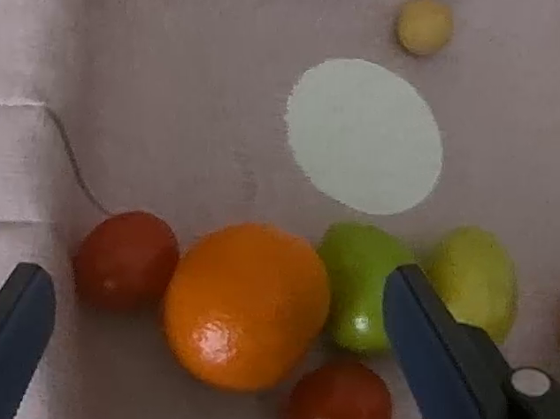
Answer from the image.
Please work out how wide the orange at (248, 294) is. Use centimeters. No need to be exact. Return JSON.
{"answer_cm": 4}

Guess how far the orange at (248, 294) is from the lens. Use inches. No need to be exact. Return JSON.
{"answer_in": 5}

